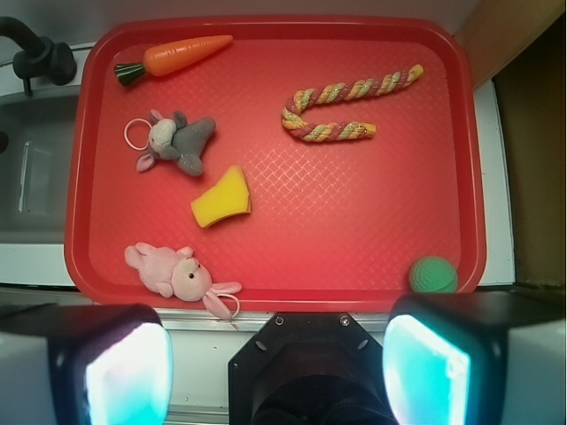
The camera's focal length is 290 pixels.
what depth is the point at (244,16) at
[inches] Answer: 12.1 in from the camera.
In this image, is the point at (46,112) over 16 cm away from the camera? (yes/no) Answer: Yes.
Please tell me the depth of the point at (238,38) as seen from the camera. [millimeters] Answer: Estimated at 317 mm.
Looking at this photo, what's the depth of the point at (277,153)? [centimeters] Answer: That's 30.3 cm.
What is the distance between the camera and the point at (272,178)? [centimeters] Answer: Close to 30.1 cm.
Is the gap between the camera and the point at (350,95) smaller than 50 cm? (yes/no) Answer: Yes.
